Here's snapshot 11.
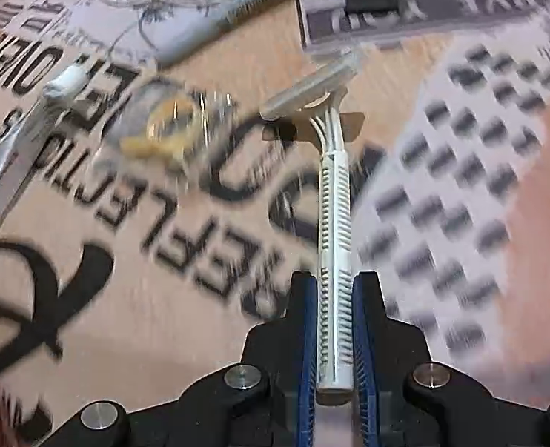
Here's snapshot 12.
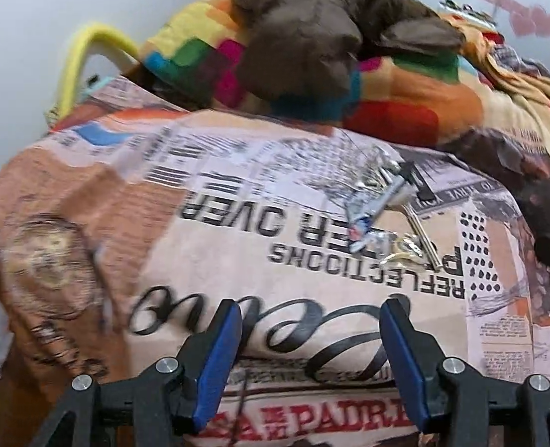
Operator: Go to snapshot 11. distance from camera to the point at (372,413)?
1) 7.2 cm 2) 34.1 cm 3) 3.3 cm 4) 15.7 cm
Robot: 1
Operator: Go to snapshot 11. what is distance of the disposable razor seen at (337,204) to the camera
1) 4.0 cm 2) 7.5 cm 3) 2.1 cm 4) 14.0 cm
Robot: 4
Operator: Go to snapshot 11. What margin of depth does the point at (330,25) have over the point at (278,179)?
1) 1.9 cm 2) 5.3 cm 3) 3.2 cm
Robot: 3
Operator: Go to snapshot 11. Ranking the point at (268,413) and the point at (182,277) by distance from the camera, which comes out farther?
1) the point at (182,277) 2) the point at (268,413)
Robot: 1
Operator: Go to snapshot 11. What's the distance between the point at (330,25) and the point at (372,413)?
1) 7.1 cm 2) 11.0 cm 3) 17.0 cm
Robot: 3
